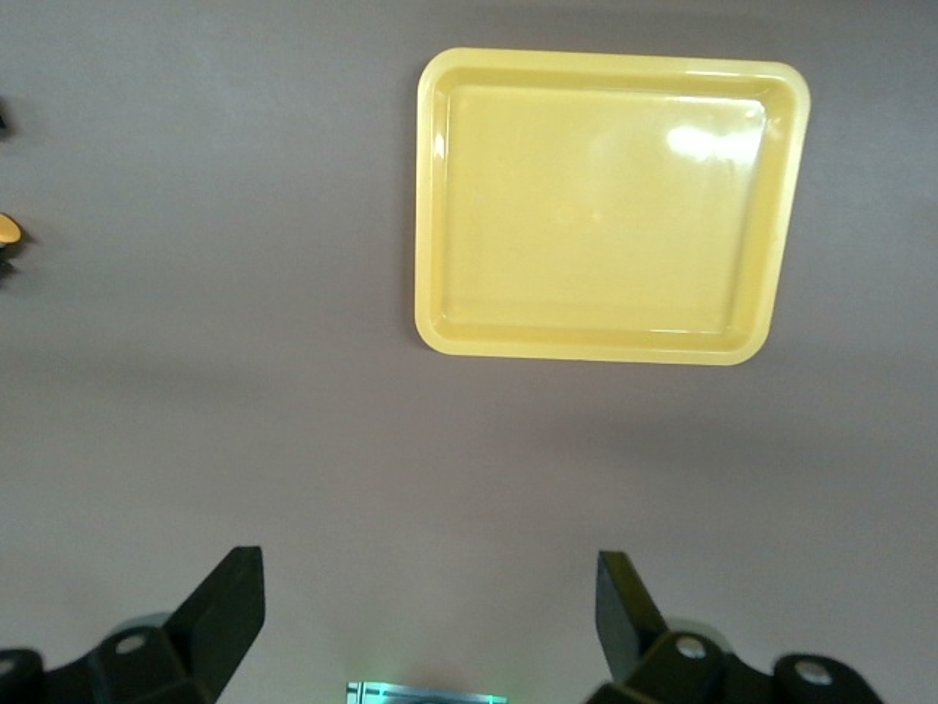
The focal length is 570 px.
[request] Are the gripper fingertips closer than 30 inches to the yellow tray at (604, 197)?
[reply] Yes.
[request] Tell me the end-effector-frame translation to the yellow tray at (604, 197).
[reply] Right: 5.4 inches / up: 6.4 inches / forward: 15.0 inches.
